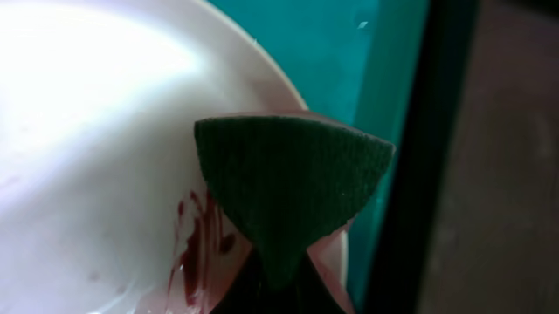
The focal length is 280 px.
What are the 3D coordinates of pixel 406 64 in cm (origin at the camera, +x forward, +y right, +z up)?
(12.3, 5.7, 4.0)

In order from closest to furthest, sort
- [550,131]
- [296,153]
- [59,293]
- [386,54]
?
[296,153] < [59,293] < [386,54] < [550,131]

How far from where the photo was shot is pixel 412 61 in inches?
4.87

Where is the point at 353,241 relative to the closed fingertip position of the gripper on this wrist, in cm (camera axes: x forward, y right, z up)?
(2.6, 3.3, -0.2)

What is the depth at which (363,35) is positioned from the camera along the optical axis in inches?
4.66

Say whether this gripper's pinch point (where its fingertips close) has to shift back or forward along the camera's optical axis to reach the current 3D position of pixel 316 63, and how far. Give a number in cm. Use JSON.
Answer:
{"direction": "forward", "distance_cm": 2.0}

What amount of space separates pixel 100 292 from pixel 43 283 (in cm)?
1.9

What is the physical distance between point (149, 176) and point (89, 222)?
2.7 cm

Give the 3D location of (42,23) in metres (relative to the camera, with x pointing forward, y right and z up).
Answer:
(0.095, -0.080, 0.045)

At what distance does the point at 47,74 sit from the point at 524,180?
21.0 centimetres

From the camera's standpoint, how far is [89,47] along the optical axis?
3.86 inches

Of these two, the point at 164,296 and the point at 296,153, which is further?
the point at 164,296

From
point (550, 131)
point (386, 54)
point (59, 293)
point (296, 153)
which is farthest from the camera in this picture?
point (550, 131)

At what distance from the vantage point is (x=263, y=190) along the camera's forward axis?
79 mm

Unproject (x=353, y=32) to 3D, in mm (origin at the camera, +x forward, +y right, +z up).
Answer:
(117, 32, 51)

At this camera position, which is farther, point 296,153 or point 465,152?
point 465,152

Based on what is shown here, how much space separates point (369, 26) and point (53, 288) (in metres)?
0.157

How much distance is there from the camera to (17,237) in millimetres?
97

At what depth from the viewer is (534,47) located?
0.138m

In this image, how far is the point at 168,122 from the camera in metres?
0.103

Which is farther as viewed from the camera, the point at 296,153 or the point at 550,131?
the point at 550,131

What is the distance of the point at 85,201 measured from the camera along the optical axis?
0.100 meters

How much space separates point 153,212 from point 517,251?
0.563ft

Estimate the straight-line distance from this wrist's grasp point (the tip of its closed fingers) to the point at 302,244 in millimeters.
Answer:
20

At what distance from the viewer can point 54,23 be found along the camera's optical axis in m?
0.096

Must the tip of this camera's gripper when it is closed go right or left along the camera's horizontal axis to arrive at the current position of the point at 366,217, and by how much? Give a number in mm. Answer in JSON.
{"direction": "right", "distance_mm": 39}
